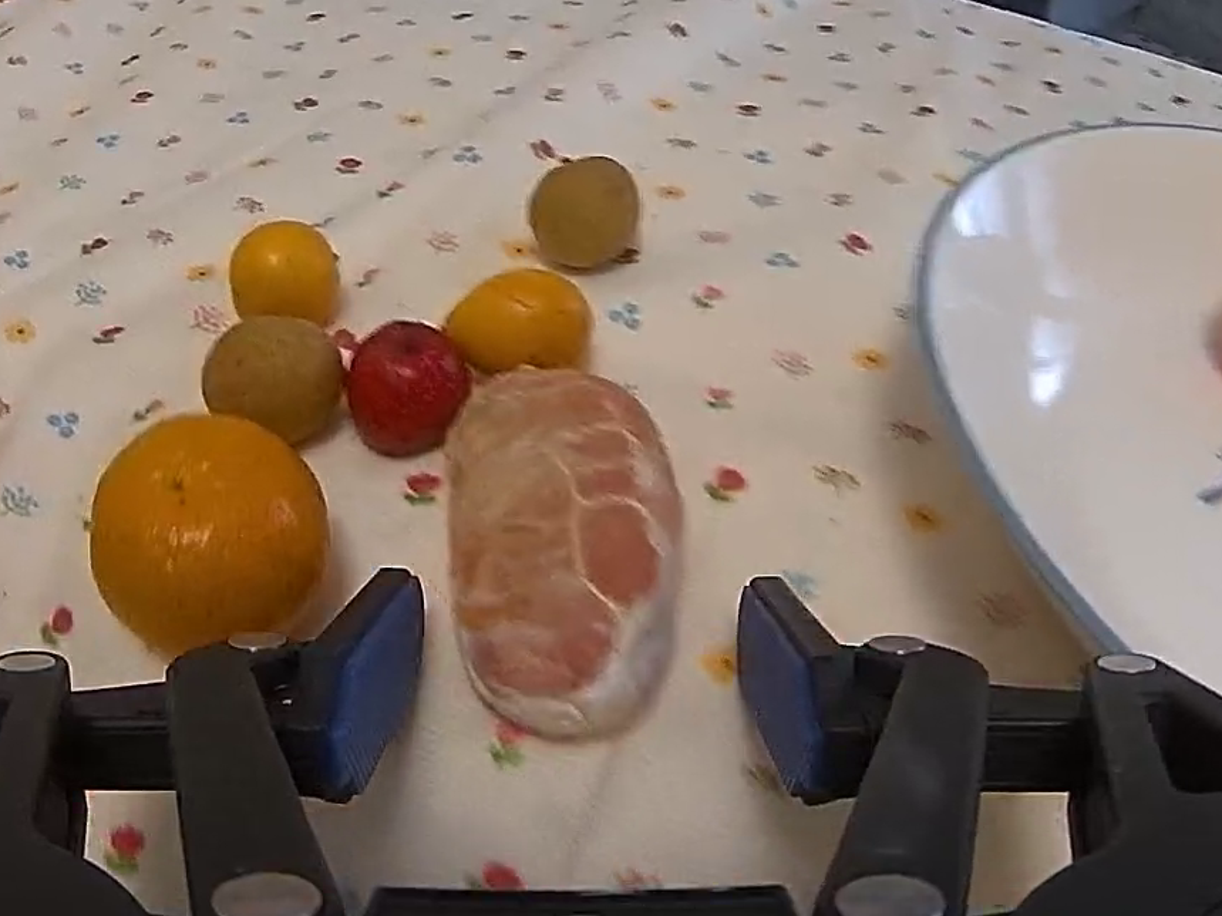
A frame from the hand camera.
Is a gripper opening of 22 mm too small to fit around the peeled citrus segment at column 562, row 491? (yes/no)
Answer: Yes
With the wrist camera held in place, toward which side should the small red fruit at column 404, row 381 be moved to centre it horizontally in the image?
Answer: Right
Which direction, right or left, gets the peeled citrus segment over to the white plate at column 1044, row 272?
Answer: Right
